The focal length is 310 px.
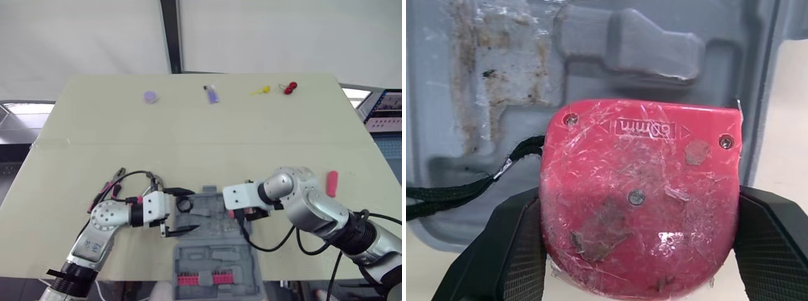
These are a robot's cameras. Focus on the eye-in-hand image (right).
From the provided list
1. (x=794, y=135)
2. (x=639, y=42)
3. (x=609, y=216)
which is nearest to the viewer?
(x=609, y=216)

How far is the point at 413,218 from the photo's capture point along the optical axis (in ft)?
0.331

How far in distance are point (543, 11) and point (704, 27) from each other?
5.6cm

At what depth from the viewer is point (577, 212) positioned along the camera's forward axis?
0.083 meters

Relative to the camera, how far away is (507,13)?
10.7 cm

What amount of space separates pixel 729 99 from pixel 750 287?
6.6cm

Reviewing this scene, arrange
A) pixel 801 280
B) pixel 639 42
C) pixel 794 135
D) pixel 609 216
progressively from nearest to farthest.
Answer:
1. pixel 801 280
2. pixel 609 216
3. pixel 639 42
4. pixel 794 135

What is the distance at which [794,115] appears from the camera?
13.1cm

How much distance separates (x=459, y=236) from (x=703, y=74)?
104mm

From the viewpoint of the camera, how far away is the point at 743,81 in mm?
113

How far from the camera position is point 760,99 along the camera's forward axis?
0.109 meters

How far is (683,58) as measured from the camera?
10.5 cm

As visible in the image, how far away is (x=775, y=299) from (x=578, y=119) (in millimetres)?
68

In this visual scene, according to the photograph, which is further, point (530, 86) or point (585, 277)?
point (530, 86)

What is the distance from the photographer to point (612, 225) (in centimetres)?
8.2

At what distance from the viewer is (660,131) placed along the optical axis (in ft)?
0.297

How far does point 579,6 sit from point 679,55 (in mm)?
38

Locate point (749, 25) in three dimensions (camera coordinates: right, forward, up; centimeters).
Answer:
(5.0, 11.1, 4.4)

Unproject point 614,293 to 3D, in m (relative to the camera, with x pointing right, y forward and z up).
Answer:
(0.002, 0.078, -0.037)

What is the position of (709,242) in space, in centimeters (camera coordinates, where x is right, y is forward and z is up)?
(2.7, 8.2, -2.5)

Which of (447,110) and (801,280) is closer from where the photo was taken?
(801,280)

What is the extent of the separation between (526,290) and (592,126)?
47 millimetres

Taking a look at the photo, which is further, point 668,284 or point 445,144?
point 445,144
